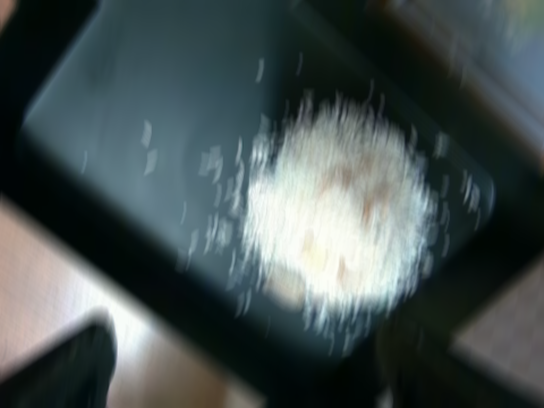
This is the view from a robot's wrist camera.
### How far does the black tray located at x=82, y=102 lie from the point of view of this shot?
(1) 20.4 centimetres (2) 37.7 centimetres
1

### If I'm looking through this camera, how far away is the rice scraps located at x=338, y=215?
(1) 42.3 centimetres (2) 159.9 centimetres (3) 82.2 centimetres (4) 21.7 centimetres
4

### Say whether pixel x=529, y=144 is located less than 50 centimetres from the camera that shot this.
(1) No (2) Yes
2

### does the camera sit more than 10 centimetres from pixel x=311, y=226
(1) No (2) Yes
2

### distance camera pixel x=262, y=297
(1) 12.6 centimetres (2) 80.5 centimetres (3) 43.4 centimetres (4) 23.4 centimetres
4

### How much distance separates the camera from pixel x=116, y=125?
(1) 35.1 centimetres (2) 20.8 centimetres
2

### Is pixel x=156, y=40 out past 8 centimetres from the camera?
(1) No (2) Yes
2

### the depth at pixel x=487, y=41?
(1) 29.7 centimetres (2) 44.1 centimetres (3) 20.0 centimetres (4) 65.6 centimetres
3

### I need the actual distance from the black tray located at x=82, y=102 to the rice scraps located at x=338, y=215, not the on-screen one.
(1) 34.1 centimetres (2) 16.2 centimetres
2

